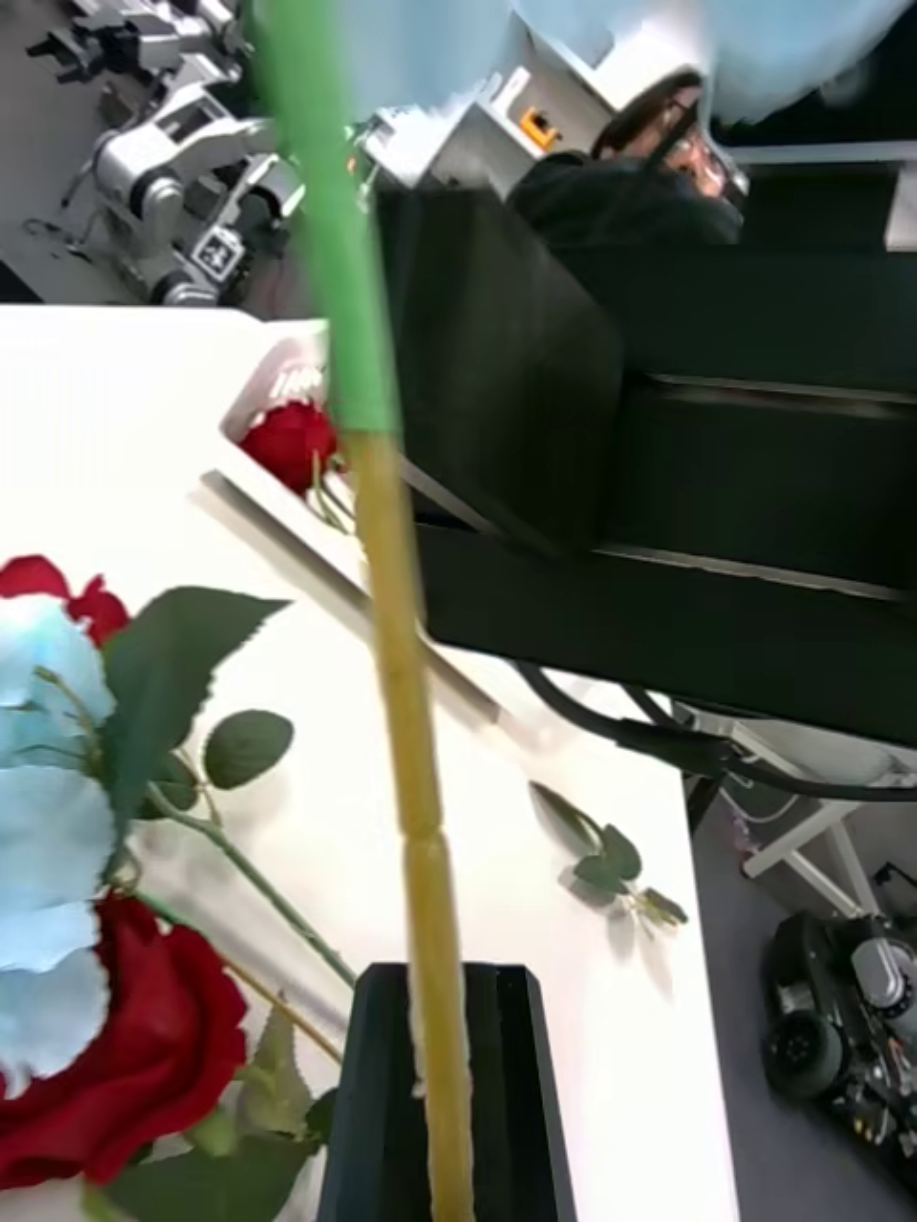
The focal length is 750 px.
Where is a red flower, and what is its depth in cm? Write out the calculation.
Position in the image: (291, 443)
Opposite edges: (267, 417), (326, 468)
Size in pixels = sqrt((326 - 267)^2 + (468 - 417)^2) = 78 px
True size ≈ 6.1 cm
Distance = focal length * true size / size in pixels = 750 * 6.1 / 78 = 58.7 cm
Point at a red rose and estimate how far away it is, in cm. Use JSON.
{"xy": [172, 1033], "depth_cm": 21.6}
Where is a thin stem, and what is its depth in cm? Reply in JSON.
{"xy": [304, 927], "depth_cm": 33.5}
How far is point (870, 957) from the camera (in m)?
2.027
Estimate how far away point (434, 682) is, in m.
0.590
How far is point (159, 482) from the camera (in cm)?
53.3
